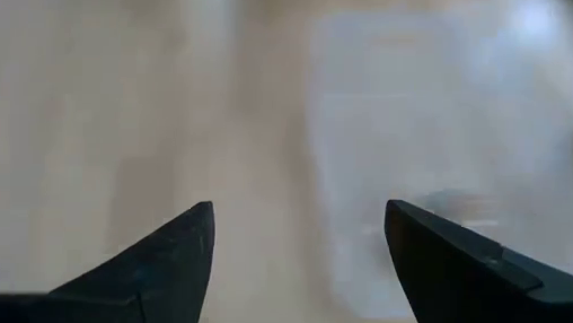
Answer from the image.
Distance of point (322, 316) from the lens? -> Around 22.8 cm.
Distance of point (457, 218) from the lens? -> Around 28.0 cm.
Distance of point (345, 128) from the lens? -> Around 30.2 cm.
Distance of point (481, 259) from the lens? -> Around 7.3 cm.
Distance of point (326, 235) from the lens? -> Around 25.5 cm.
